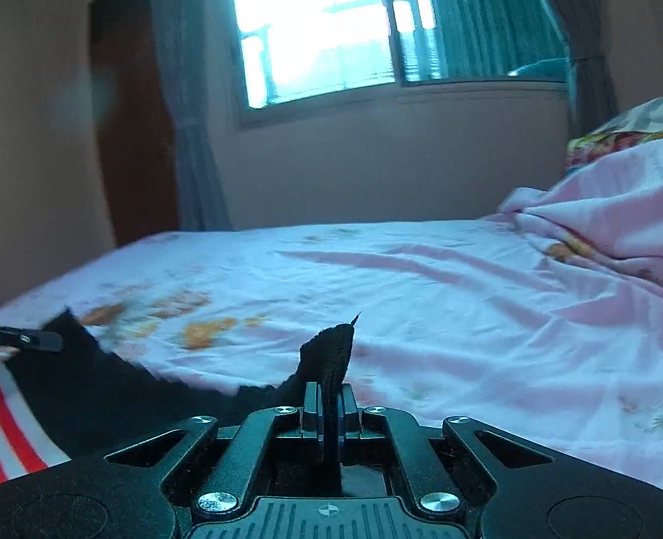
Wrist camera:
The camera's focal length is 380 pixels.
measured distance the surface at <110, 247> to the surface at <498, 84>	2.51 m.
estimated 3D distance, the surface at <103, 95> to the surface at <266, 127>	1.33 m.
the surface at <631, 165> to the surface at <177, 88> straight line	1.89 m.
camera range to the surface at <398, 273>	0.52 m.
the surface at <266, 127> vs the surface at <103, 95> nearer	The surface at <266, 127>.
deeper object, the surface at <631, 165> vs the surface at <110, 247>	The surface at <110, 247>.
